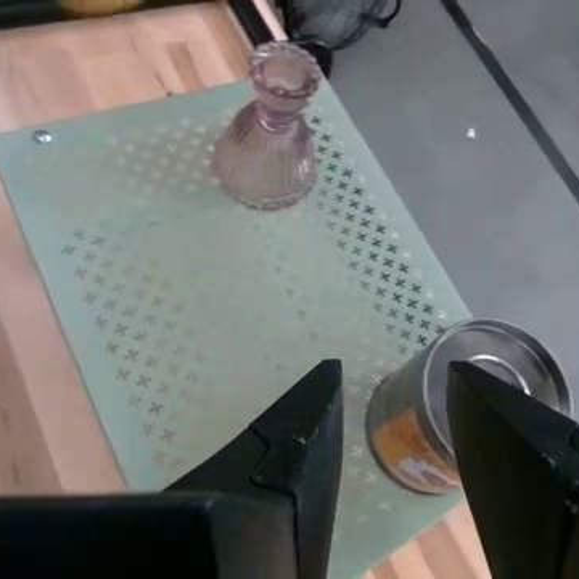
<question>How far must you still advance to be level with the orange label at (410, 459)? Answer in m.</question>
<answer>The orange label at (410, 459): 0.114 meters.</answer>
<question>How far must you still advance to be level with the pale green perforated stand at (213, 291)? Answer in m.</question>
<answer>The pale green perforated stand at (213, 291): 0.194 meters.</answer>
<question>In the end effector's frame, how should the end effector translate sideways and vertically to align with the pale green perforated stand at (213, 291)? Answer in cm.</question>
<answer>Move the gripper 9.5 centimeters left and 5.4 centimeters down.</answer>
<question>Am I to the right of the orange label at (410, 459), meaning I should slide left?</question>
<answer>Nope</answer>
